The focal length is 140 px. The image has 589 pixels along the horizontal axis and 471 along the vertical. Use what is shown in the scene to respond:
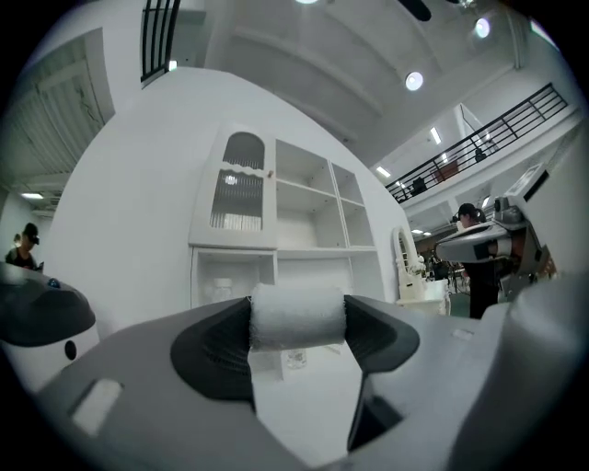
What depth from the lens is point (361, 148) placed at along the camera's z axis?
431.9 cm

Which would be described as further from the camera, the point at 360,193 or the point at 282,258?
the point at 360,193

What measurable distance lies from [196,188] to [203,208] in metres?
0.358

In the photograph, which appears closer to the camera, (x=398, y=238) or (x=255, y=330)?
(x=255, y=330)

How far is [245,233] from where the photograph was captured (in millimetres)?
443

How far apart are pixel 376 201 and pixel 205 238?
178.6cm

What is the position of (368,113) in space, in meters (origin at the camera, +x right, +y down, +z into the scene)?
(2.301, -3.793, 3.302)

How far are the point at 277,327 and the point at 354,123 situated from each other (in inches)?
216.62

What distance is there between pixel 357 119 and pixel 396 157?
1.900 metres

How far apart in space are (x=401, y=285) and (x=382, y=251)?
439 mm

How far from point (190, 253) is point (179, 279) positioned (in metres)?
0.262

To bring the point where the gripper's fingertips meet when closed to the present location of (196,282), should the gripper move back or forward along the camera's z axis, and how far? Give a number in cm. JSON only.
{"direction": "forward", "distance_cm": 23.6}

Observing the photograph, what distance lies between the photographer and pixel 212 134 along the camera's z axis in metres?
0.757

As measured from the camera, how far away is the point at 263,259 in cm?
56.5

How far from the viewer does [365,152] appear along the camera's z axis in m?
4.270

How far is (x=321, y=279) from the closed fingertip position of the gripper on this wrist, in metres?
0.768

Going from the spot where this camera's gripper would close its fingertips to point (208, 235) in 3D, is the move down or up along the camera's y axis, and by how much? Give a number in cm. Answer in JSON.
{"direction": "up", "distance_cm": 4.3}

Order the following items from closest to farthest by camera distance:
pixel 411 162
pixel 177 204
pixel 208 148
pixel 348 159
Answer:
pixel 177 204 → pixel 208 148 → pixel 348 159 → pixel 411 162

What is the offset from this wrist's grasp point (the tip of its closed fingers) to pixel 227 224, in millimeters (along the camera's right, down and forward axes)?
(-230, -81, 315)

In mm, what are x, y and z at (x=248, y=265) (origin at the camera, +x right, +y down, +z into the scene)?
(-234, 160, 644)

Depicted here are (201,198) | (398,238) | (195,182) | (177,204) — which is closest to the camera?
(201,198)

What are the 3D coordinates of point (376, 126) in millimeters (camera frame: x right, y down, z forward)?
(2731, -3602, 3625)

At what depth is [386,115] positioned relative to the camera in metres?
3.234

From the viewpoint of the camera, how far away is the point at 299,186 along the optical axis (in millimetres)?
652

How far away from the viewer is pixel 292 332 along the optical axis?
67 mm

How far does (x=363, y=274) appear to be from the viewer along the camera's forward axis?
872mm

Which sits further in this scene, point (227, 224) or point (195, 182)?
point (195, 182)
